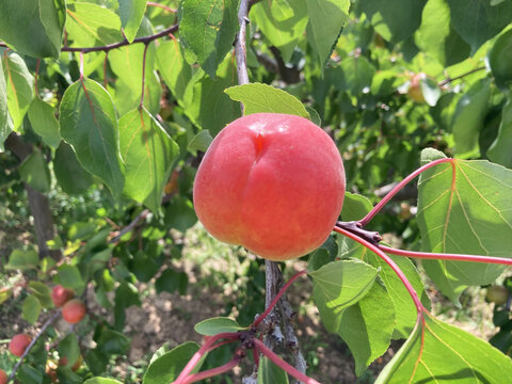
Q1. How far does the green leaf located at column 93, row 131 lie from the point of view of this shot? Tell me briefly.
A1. Roughly 39 cm.

